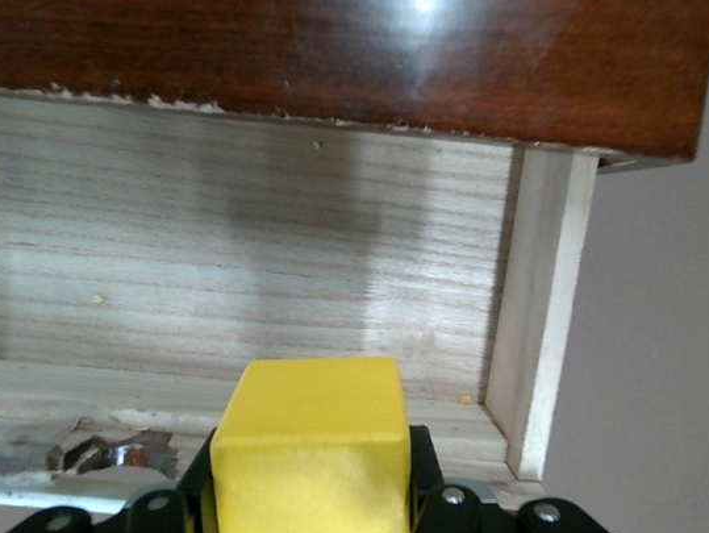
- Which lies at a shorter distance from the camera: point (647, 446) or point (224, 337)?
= point (224, 337)
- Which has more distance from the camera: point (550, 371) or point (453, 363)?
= point (453, 363)
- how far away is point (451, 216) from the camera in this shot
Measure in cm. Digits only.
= 23.7
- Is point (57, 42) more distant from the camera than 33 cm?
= No.
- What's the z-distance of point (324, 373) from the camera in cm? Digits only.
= 15.7
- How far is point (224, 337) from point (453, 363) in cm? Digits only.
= 11.1
